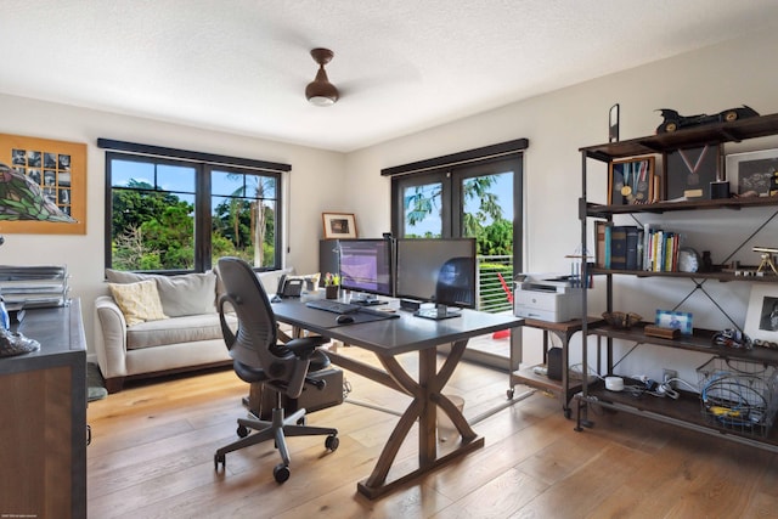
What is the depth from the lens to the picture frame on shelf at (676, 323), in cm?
244.7
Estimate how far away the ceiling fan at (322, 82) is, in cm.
276.2
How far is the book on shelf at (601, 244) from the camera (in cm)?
264.8
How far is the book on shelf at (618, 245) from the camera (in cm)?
256.1
